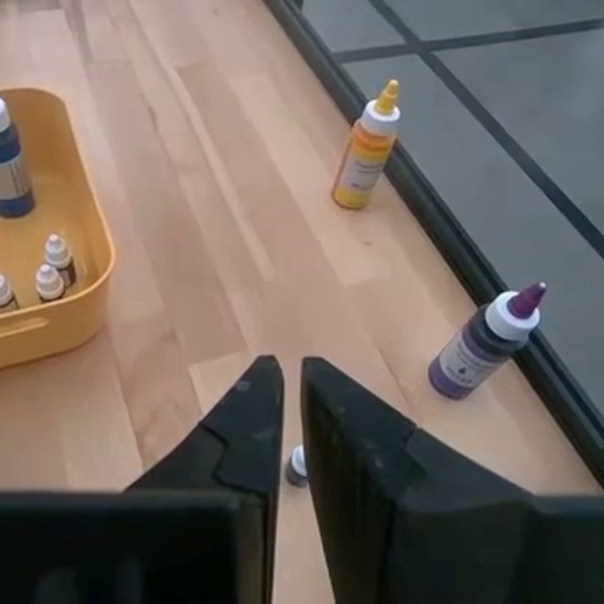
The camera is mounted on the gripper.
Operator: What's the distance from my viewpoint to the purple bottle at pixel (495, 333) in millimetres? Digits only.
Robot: 333
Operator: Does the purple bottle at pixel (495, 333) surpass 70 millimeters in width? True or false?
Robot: False.
